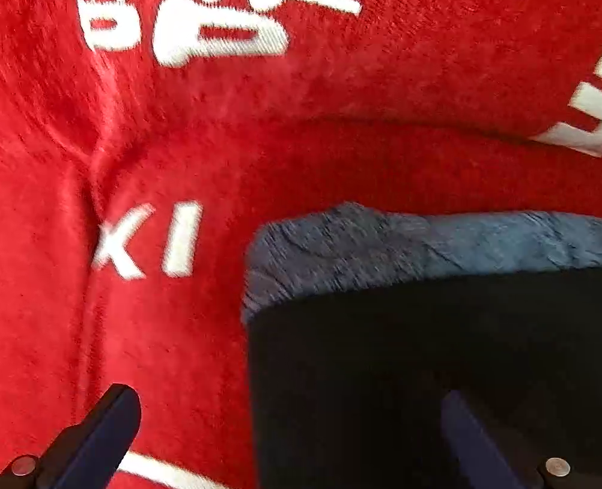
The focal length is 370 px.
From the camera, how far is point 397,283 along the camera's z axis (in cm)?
15.3

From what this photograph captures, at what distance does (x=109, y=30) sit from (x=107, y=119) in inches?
2.59

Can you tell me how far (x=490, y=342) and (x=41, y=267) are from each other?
0.279 m

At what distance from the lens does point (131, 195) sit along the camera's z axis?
0.254m

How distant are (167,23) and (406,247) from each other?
165 millimetres

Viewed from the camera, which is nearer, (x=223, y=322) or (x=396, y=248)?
(x=396, y=248)

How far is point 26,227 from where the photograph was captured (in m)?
0.226

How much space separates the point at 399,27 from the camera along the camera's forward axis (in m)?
0.171

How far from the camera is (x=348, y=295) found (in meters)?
0.153

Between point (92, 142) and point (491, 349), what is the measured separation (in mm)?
282

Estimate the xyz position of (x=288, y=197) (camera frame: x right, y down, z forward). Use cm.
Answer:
(-0.8, -3.1, 24.5)

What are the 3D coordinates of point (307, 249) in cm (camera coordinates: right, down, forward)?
(0.3, 0.2, 16.7)

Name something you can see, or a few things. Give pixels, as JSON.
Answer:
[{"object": "blue-grey patterned band", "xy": [444, 244]}]

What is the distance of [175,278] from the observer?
0.718 ft

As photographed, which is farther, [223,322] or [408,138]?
[408,138]

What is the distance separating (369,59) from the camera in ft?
0.618

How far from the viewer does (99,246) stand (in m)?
0.241

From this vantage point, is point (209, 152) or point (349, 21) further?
point (209, 152)
